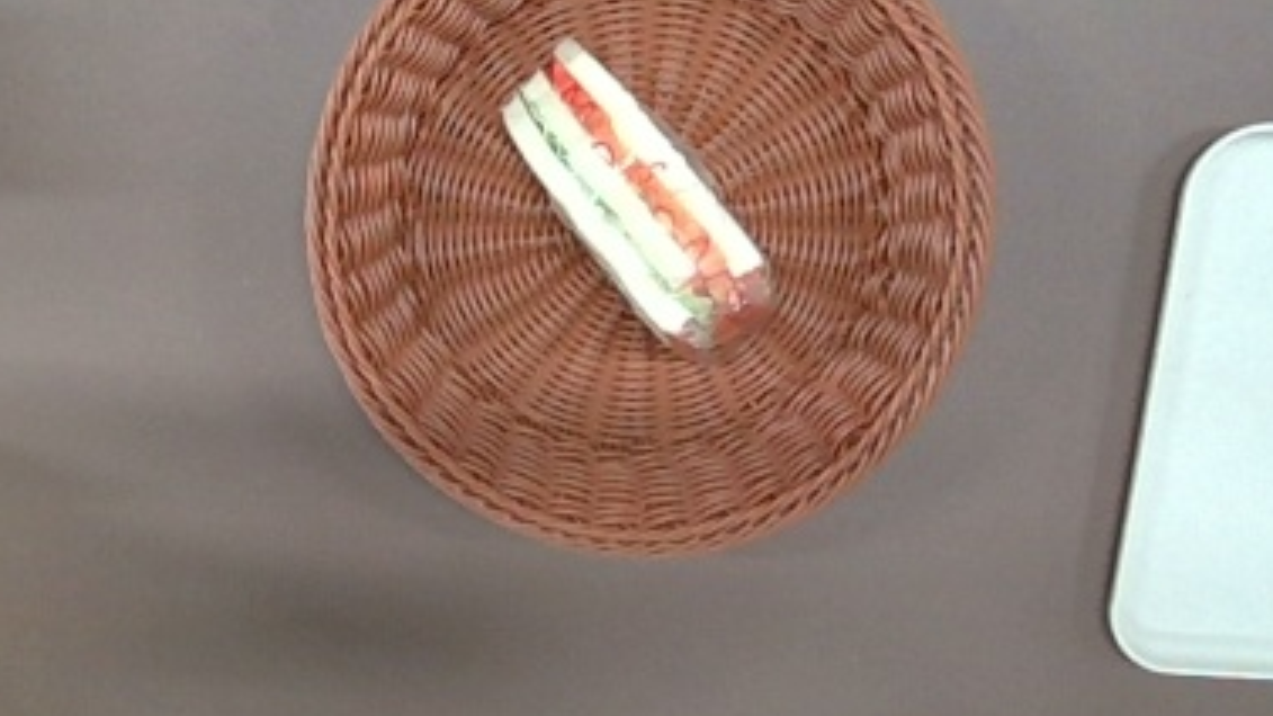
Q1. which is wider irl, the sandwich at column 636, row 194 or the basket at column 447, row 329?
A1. basket

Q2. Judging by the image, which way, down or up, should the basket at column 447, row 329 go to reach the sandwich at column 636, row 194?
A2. up

